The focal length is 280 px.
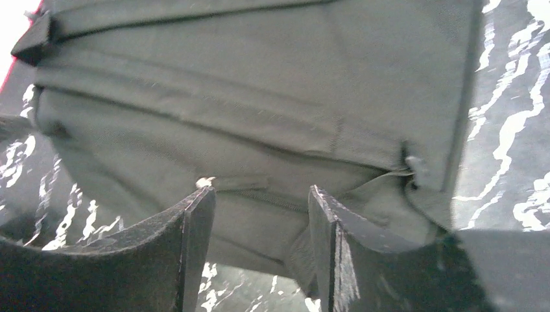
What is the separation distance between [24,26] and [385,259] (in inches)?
19.80

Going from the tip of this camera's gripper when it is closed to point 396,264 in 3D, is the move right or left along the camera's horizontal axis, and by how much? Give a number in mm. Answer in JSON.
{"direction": "right", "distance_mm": 28}

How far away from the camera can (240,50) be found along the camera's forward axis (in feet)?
0.82

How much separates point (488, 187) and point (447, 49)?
152 millimetres

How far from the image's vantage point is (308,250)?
0.749ft

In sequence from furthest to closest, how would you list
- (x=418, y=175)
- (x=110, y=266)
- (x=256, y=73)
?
(x=256, y=73), (x=418, y=175), (x=110, y=266)

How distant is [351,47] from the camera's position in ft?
0.79

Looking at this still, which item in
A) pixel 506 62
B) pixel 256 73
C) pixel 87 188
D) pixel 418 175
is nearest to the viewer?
pixel 418 175

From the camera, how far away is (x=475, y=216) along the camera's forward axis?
29.0 cm

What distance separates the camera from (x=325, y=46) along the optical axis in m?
0.24

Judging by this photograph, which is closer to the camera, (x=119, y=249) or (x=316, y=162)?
(x=119, y=249)

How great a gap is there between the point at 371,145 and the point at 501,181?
0.17 meters

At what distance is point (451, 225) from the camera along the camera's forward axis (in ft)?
0.74

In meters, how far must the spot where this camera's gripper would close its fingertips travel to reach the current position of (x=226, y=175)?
0.10

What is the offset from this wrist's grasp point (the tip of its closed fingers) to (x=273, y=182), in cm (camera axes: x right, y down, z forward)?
(0.6, 0.2, 9.2)

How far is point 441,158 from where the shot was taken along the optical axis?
0.762 ft

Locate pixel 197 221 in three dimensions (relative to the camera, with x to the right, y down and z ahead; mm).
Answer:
(-30, 24, 107)

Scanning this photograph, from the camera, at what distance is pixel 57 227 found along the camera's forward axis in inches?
14.99

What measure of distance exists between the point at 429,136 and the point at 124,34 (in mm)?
288

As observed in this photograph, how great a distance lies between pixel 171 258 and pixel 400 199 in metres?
0.20

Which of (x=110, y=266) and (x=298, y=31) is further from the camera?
(x=298, y=31)

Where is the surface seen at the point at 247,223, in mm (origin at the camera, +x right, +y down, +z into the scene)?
(-24, 55, 240)

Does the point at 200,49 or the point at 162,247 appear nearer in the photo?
the point at 162,247

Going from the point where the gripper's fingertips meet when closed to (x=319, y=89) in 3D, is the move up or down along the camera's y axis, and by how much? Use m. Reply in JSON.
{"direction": "up", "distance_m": 0.076}

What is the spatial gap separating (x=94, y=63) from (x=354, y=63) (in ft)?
0.78

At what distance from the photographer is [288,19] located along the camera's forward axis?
9.72 inches

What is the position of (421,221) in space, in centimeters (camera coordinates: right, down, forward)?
(11.7, 5.1, 22.5)
